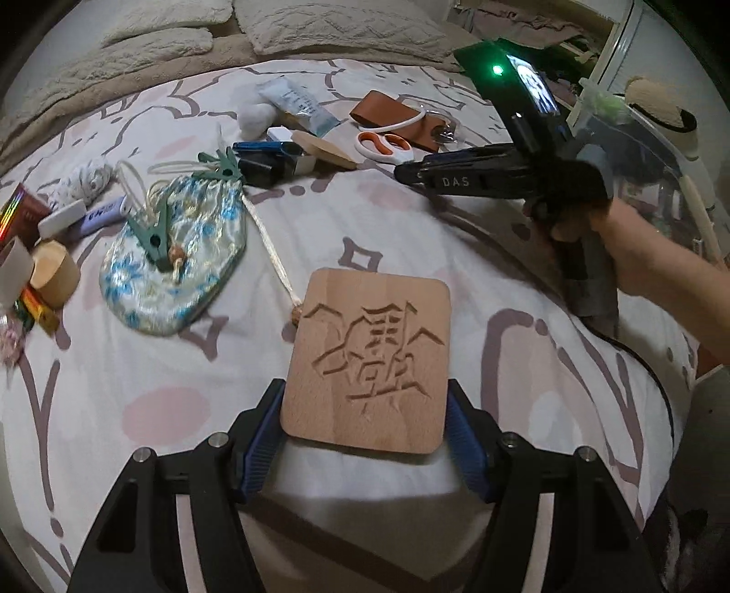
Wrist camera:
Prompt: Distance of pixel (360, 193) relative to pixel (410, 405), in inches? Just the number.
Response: 6.4

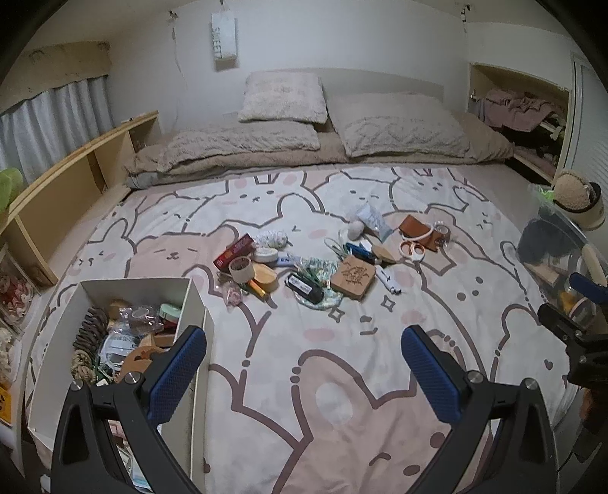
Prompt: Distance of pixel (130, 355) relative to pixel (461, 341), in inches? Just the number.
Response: 20.0

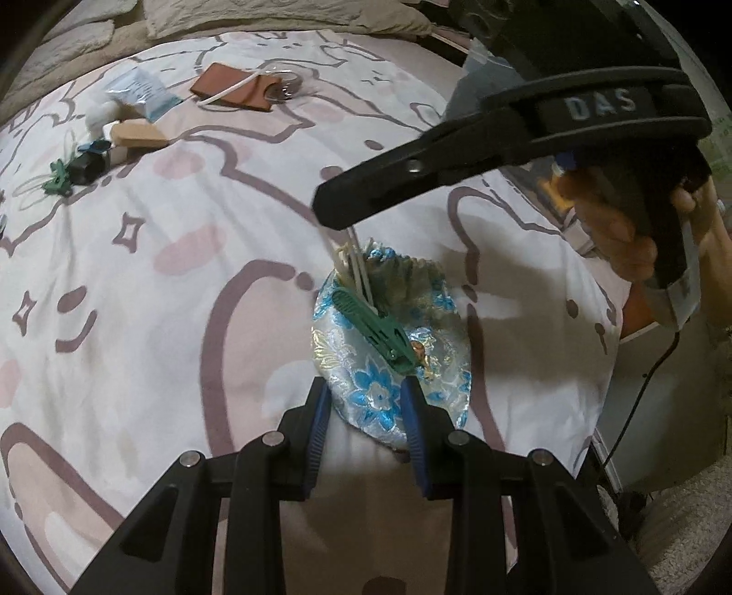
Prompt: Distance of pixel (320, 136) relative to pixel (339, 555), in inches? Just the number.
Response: 12.4

